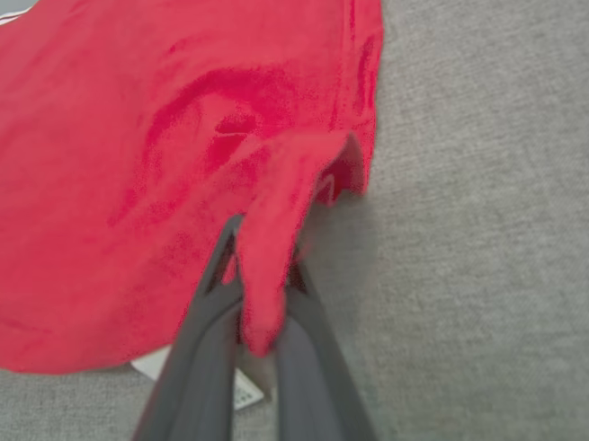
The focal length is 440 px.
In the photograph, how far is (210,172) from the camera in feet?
0.535

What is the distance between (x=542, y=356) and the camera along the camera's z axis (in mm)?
115

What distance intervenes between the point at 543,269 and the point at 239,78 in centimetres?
12.3

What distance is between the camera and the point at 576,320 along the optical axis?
0.115 m

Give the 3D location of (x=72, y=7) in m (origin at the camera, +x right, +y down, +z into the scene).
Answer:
(-0.158, -0.152, 0.292)

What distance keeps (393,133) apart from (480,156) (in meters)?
0.029

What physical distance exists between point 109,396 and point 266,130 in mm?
112

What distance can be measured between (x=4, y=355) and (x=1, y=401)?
0.021 meters

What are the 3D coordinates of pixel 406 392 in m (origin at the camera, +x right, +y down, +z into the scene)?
(0.030, 0.046, 0.121)

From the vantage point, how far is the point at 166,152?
179 millimetres

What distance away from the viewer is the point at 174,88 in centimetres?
17.8

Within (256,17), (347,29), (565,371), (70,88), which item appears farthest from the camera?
(70,88)

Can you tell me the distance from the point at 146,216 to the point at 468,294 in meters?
0.118

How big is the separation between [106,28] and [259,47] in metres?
0.119

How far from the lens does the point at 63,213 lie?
191 millimetres

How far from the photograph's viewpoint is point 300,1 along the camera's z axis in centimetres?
19.0

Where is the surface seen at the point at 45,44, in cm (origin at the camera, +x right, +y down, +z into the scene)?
(-17.1, -12.1, 28.1)

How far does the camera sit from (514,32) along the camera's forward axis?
153 millimetres

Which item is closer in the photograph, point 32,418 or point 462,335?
point 462,335

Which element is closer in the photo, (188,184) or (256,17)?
(188,184)

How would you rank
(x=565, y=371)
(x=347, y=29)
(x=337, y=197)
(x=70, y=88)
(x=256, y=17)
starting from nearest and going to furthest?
1. (x=565, y=371)
2. (x=337, y=197)
3. (x=347, y=29)
4. (x=256, y=17)
5. (x=70, y=88)

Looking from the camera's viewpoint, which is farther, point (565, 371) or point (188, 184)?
point (188, 184)

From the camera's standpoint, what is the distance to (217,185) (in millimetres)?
154
